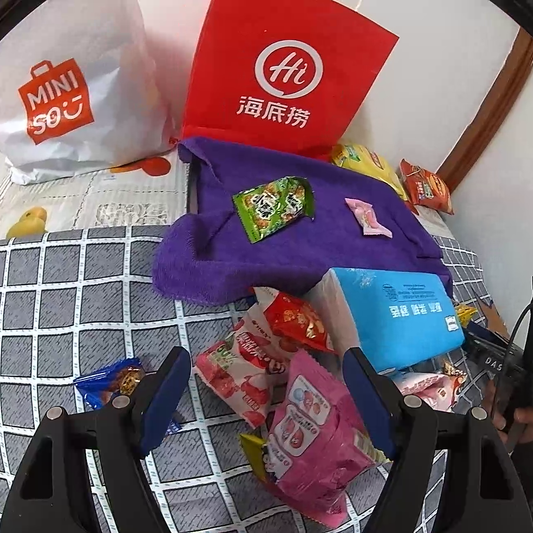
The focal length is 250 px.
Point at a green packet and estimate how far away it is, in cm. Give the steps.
Location: (265, 208)
Endpoints: (267, 183), (284, 226)
Span in the image = √((284 - 267)² + (226 - 183)²) = 46 px
True span ≈ 4.8 cm
Distance = focal length · true span / span in the image = 250 · 4.8 / 46 = 26.1 cm
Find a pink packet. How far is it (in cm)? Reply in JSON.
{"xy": [317, 447], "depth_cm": 11.0}
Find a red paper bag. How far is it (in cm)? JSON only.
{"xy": [283, 74], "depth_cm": 22.8}
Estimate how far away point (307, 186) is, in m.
0.244
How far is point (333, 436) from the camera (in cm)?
11.4
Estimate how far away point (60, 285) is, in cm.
15.7
